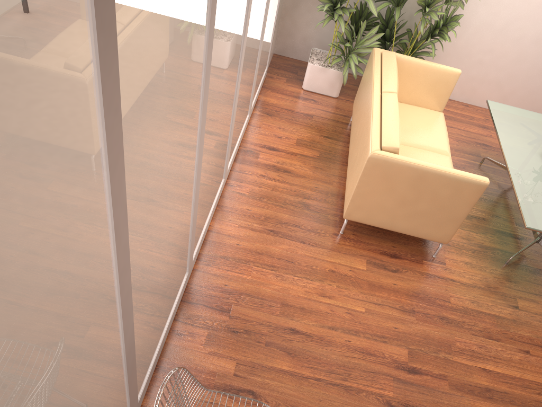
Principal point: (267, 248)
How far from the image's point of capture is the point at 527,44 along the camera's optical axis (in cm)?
517

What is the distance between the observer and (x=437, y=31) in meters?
4.57

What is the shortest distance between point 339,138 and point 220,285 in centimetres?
228

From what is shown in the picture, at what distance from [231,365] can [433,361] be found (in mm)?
1357

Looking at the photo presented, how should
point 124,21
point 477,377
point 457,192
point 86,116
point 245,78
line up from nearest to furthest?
1. point 86,116
2. point 124,21
3. point 477,377
4. point 457,192
5. point 245,78

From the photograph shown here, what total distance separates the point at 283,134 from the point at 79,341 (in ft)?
11.9

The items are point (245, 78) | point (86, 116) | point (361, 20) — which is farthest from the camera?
point (361, 20)

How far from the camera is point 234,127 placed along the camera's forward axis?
3.66 metres

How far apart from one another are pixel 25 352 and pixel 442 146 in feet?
13.0

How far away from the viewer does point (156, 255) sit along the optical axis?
2.04 metres

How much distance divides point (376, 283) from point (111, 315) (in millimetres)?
2331

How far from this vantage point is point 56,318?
44.2 inches

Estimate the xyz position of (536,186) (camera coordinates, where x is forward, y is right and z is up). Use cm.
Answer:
(373, 215, 50)

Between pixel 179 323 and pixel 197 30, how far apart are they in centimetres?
179

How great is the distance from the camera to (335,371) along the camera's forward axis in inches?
115

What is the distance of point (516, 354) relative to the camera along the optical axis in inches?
129

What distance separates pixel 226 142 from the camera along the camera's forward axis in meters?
3.41

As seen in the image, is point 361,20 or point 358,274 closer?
point 358,274

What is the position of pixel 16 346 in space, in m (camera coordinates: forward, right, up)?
(0.95, -0.51, -0.20)

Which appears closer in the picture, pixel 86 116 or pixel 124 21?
pixel 86 116

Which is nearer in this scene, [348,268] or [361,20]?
[348,268]

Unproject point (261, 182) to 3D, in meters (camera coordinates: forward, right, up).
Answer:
(4.04, -0.05, 0.58)

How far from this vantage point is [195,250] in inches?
126
